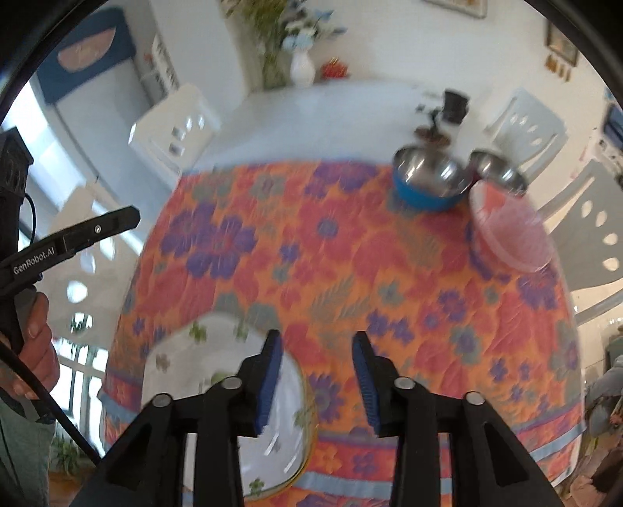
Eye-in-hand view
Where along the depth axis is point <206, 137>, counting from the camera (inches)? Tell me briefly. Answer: Roughly 24.0 inches from the viewpoint.
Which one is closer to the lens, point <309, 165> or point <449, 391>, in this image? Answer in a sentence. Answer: Point <449, 391> is closer to the camera.
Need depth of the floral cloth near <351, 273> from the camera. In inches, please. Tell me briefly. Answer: Roughly 11.3 inches from the viewpoint.
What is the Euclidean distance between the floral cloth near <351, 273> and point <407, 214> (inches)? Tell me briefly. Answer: Just about 5.1 inches.
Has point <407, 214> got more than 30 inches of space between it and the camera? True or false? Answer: false
